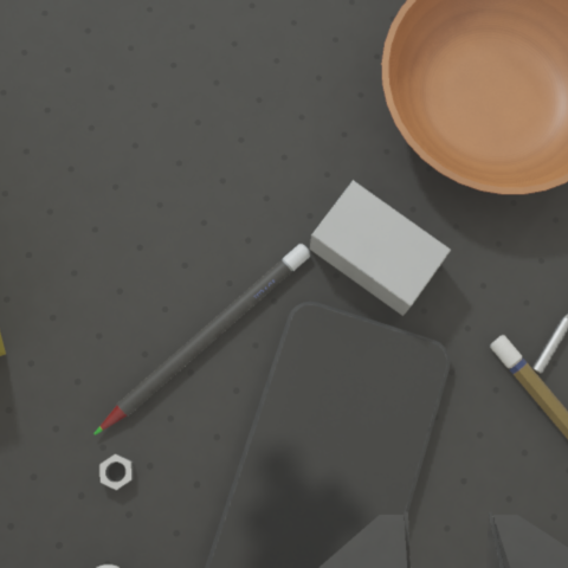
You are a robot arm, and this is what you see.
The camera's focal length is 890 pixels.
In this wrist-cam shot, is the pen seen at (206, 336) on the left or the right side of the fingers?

left

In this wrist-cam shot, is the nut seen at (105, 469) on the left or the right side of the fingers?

left

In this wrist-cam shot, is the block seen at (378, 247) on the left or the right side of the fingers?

left

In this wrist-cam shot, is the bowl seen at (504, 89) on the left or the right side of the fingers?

right

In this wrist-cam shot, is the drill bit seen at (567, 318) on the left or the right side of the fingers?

right

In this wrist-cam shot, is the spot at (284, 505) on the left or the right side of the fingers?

left

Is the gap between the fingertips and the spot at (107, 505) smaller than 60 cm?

yes

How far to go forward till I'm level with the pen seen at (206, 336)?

24.3 cm

